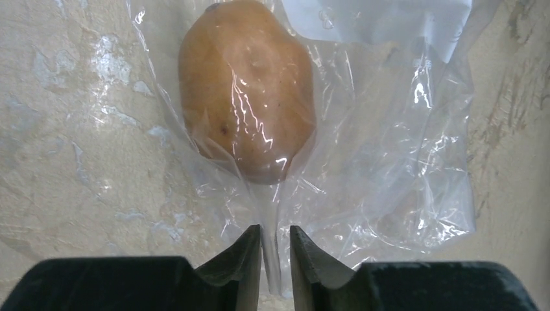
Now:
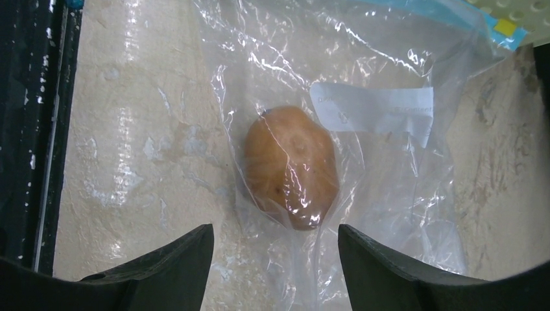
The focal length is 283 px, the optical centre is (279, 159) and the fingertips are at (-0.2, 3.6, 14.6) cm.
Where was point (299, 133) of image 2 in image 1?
[256, 43]
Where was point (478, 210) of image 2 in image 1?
[488, 153]
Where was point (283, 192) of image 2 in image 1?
[230, 132]
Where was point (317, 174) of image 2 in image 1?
[284, 106]
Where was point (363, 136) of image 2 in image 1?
[355, 50]
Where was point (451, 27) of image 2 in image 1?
out of view
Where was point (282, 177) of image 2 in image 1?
[228, 109]
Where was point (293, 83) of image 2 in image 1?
out of view
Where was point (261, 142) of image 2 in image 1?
[198, 57]
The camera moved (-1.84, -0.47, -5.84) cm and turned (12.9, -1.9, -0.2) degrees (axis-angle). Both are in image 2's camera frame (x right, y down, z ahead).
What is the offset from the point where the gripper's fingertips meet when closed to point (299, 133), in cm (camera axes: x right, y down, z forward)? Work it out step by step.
In image 1: (256, 43)
Lens distortion: small
With the camera's turn undone = (256, 43) rotated by (-12.9, 1.9, 0.2) degrees = (267, 112)
Parallax in x = 267 - 299 = -32 px
Pixels from centre = 267 - 279 = -12 px
Depth = (focal length * move right - pixels from centre * move ahead) / parallax = (283 * (-1.84) - (-12) * (-5.84)) / (-32) = (-520.72 - 70.08) / (-32) = -590.8 / (-32) = 18.5 cm
Right of the camera = (x - centre x) * depth / focal length = (299 - 279) * 18.5 / 283 = 1.3 cm
Down from the camera = (y - centre y) * depth / focal length = (133 - 159) * 18.5 / 283 = -1.7 cm
Offset = (right, down, depth) - fingertips = (1.3, -1.7, 18.5) - (-0.2, 3.6, 14.6) = (1.5, -5.3, 3.9) cm
Between the fingers? no
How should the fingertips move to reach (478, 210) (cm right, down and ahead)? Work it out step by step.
In image 1: (488, 153)
Lens distortion: small
With the camera's turn undone = (488, 153) rotated by (-12.9, 1.9, 0.2) degrees = (508, 219)
Parallax in x = 508 - 478 = 30 px
Pixels from centre = 508 - 279 = 229 px
Depth = (focal length * move right - pixels from centre * move ahead) / parallax = (283 * (-1.84) - 229 * (-5.84)) / 30 = (-520.72 - (-1337.36)) / 30 = 816.64 / 30 = 27.2 cm
Right of the camera ≈ 19.4 cm
Down from the camera ≈ 5.1 cm
Offset = (right, down, depth) - fingertips = (19.4, 5.1, 27.2) - (-0.2, 3.6, 14.6) = (19.6, 1.5, 12.6) cm
Between the fingers? no
